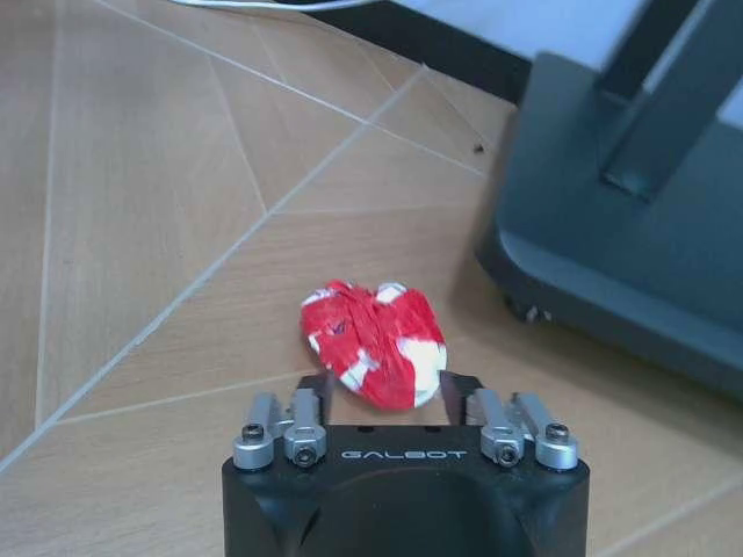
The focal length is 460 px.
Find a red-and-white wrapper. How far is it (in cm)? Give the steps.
Location: (377, 339)
Endpoints: (309, 343), (445, 348)
Apparent size = √((445 - 309)² + (348 - 343)²) = 136 px
Real size ≈ 7.6 cm
Depth = focal length · real size / apparent size = 460 · 7.6 / 136 = 25.7 cm
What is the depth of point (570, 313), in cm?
25.3
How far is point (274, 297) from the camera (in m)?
0.293
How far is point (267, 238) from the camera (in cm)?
32.8
